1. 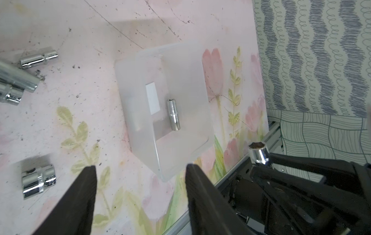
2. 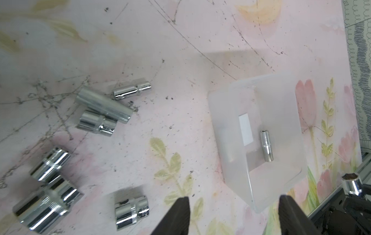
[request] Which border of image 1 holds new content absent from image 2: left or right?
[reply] Right.
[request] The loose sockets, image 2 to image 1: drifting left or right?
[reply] Left.
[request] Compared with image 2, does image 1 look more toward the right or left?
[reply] Right.
